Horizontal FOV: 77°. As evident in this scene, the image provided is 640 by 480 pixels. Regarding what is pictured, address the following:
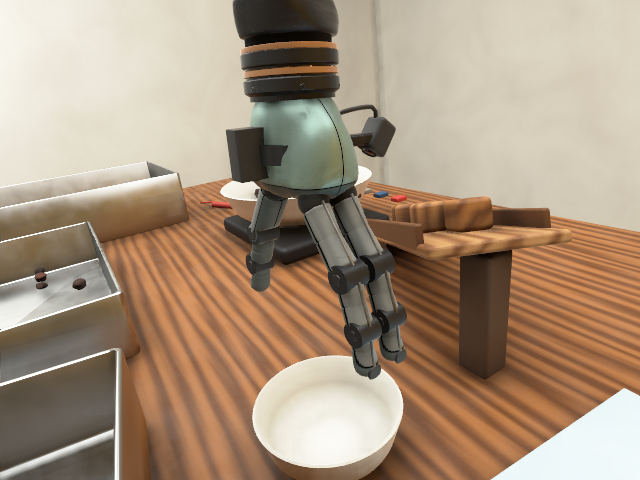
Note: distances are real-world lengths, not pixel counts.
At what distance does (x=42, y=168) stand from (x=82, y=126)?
0.278 m

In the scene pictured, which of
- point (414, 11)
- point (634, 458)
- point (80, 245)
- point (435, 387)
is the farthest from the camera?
point (414, 11)

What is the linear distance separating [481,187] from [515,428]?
2.329 meters

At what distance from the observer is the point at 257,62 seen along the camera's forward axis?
0.225 m

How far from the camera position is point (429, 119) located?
2660 millimetres

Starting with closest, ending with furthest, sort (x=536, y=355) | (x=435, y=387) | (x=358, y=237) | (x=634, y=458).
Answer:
(x=358, y=237)
(x=634, y=458)
(x=435, y=387)
(x=536, y=355)

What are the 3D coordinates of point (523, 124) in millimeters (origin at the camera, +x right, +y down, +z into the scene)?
(1083, -615, 2147)

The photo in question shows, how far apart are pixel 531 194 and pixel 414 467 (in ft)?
7.308

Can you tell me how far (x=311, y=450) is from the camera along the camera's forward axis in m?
0.341

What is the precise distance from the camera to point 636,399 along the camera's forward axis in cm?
34.6

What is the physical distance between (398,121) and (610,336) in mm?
2640

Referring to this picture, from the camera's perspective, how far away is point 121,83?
6.761 feet

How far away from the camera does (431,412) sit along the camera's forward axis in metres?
0.375

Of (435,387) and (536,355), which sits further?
(536,355)

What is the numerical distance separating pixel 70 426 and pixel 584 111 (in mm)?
2250

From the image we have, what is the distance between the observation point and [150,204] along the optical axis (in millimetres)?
1014

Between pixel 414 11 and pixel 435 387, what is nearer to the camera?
pixel 435 387

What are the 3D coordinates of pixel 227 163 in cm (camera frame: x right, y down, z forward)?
(-56.6, -46.8, 246.7)

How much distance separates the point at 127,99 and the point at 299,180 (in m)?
2.217

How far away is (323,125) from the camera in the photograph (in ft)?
0.748

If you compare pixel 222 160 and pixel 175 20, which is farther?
pixel 222 160

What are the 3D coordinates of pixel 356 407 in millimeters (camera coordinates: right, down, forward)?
(34, 156, 376)

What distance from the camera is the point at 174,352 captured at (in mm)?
511
